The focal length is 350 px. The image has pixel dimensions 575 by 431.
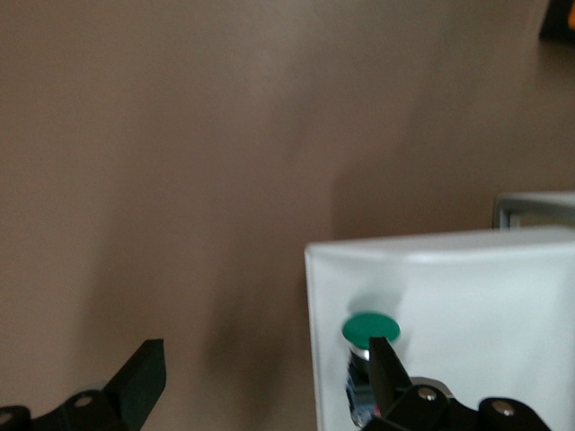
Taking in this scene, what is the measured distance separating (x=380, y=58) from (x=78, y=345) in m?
0.394

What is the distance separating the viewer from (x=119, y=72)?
29.8 centimetres

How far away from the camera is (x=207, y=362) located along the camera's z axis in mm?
347

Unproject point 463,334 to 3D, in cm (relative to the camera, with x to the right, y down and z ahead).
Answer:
(11.8, 8.0, 23.5)

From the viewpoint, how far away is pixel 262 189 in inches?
12.49

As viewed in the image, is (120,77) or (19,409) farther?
(120,77)

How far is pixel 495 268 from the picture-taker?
22.2cm

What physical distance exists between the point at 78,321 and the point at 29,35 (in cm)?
26.0

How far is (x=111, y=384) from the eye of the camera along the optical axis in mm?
115

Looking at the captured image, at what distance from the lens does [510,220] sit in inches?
11.91

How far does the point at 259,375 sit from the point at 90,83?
31.6 centimetres

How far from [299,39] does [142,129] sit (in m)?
0.158

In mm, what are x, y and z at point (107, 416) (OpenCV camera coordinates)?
(-50, 54, 94)

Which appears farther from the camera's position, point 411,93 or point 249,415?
point 249,415

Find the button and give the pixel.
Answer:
(370, 329)

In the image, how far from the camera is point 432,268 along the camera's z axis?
220mm

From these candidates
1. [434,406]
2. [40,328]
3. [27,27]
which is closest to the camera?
[434,406]

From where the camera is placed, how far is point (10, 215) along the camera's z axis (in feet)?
1.046
